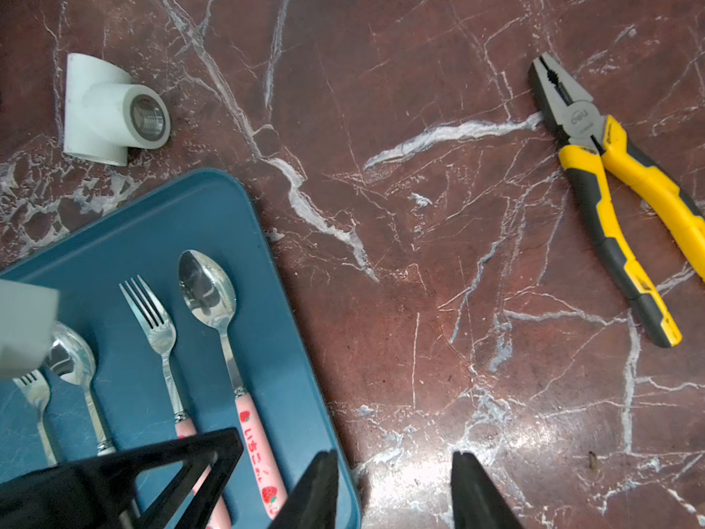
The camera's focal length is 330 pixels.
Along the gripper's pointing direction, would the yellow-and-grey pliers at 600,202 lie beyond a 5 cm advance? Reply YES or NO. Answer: YES
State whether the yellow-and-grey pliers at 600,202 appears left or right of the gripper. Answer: right
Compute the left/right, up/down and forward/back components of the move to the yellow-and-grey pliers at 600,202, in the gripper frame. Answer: 12.0 cm right, 4.2 cm up, 12.8 cm forward
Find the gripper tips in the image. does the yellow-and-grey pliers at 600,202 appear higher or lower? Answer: higher
